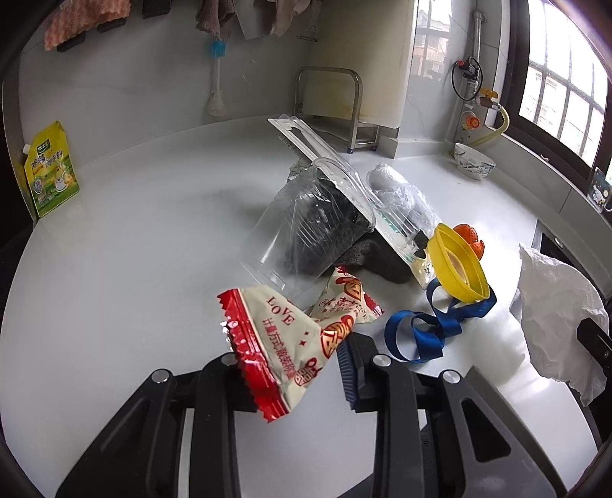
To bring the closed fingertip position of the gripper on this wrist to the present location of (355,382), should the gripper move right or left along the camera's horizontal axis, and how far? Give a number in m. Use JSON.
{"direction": "right", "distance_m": 0.017}

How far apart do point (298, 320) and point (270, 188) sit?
0.242 meters

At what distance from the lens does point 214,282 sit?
0.596 feet

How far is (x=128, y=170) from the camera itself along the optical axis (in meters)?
0.344

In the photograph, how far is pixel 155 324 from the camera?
14.6cm

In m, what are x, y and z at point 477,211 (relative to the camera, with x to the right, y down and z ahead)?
(0.294, -0.078, 0.319)

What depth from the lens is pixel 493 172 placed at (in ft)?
1.539

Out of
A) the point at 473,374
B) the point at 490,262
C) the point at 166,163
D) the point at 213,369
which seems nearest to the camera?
the point at 213,369

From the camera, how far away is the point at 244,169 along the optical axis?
335mm

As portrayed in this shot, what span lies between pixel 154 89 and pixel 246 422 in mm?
542

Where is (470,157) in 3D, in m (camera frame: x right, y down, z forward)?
(0.371, -0.224, 0.398)

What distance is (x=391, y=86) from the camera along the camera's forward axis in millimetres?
292

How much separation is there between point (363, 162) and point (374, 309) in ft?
1.126

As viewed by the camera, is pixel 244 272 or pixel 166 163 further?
pixel 166 163

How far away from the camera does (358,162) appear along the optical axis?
38.6cm

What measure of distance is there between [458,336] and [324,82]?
19.69 inches

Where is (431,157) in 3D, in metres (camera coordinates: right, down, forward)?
(0.312, -0.247, 0.488)

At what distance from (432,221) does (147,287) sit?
285 mm

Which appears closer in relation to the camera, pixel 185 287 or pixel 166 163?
pixel 185 287

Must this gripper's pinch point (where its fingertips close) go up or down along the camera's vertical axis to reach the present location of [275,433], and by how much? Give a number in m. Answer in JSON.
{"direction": "down", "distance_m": 0.067}

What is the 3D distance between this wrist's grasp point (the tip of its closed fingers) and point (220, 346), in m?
0.064

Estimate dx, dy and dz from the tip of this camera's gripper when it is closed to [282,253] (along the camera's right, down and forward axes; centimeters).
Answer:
(-1.8, -3.8, 5.4)

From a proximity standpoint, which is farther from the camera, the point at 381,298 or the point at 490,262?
the point at 490,262

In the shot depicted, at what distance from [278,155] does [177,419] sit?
1.318 ft

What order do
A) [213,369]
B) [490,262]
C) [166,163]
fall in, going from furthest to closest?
[166,163]
[490,262]
[213,369]

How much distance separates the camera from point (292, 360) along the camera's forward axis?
7.3 cm

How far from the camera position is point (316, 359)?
0.075 metres
